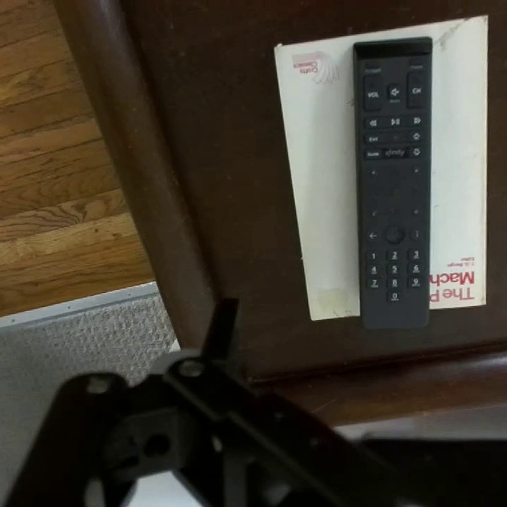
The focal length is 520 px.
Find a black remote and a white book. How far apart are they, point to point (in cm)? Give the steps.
Black remote: at (393, 62), depth ≈ 29.7 cm
White book: at (315, 74), depth ≈ 31.8 cm
Offset in the image plane ≈ 4.3 cm
Depth offset = 31.8 - 29.7 = 2.1 cm
Total distance = sqrt(offset in the image plane^2 + depth offset^2) = sqrt(4.3^2 + 2.1^2) = 4.8 cm
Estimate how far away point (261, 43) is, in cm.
31.9
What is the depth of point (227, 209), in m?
0.365
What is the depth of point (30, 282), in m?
1.235
